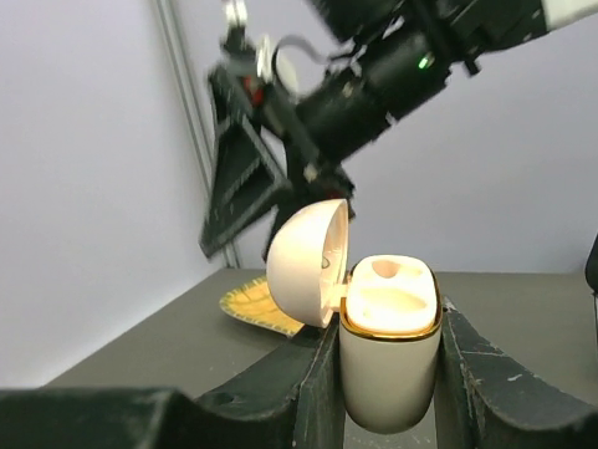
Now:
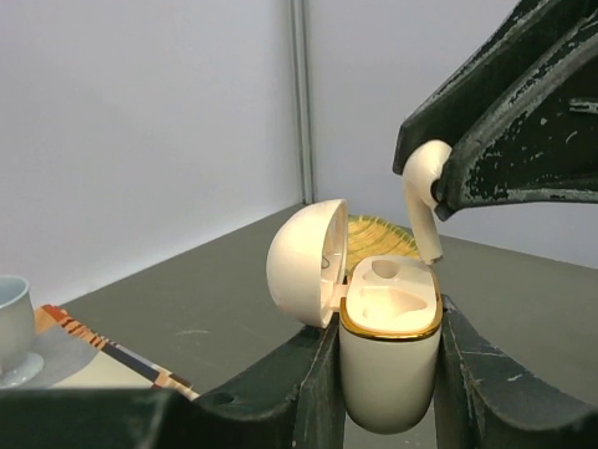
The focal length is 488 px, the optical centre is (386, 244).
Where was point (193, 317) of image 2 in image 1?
hidden
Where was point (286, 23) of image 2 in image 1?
[171, 94]
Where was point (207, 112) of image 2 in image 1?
[103, 198]
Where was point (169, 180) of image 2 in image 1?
[75, 275]
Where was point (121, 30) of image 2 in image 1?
out of view
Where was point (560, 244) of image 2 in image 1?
[479, 255]
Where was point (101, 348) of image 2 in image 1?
out of view
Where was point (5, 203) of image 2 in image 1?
out of view
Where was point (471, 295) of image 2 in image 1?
hidden
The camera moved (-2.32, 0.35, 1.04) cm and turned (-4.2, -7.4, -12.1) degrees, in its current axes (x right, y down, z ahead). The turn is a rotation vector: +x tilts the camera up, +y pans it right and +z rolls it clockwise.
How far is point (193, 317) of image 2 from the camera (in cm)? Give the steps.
Same point in image 1: hidden, so can't triangulate
Depth by eye ≈ 61.4 cm
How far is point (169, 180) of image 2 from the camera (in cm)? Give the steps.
Same point in image 1: (75, 275)
Lens distortion: small
Corrected for the turn = (75, 275) rotated by (4.2, 7.4, 12.1) degrees = (160, 183)
Disparity in x = 160 - 169 = -9 px, too small to triangulate
Depth by eye ≈ 78.0 cm
